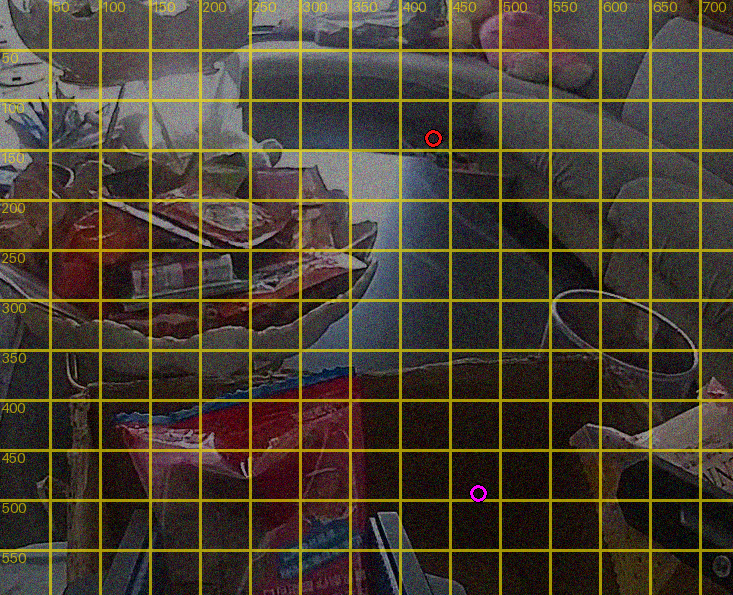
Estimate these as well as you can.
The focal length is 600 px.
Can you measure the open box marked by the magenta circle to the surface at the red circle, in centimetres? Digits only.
166
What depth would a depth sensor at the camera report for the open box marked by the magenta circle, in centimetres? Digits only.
29
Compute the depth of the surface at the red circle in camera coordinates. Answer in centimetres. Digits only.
184
